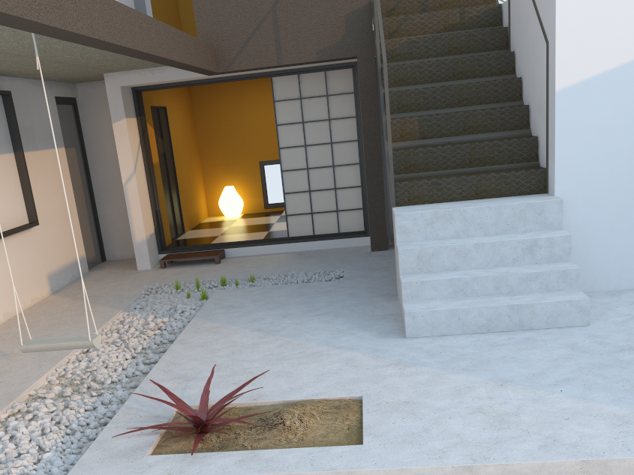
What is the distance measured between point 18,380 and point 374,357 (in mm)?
2406

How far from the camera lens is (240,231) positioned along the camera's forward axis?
354 inches

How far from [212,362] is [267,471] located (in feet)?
4.92

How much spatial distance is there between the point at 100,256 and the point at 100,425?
5.06 meters

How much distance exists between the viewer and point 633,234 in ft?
15.9

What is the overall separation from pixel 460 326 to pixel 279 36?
385 centimetres

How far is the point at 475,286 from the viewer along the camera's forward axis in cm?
443

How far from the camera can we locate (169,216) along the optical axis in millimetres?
8675

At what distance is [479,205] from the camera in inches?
187

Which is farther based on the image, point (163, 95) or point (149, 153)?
point (163, 95)

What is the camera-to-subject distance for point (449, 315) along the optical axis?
426 centimetres

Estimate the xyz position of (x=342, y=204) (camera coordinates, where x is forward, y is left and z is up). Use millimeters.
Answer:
(7876, -298, 375)

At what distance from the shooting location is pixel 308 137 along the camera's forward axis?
7761 millimetres

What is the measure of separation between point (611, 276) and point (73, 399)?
12.6ft

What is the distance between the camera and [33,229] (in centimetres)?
668

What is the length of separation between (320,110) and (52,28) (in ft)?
15.2

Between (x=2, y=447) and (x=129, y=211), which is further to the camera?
(x=129, y=211)

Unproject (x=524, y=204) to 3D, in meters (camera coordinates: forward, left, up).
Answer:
(4.70, -1.44, 0.22)

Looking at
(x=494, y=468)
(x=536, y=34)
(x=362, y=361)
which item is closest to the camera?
(x=494, y=468)

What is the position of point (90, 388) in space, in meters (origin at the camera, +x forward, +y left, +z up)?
(4.24, 1.49, -0.99)

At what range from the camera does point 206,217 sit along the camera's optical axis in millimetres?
10639

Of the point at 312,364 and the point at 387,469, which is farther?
the point at 312,364

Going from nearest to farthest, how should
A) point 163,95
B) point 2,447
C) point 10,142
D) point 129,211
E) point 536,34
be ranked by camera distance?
point 2,447, point 536,34, point 10,142, point 129,211, point 163,95
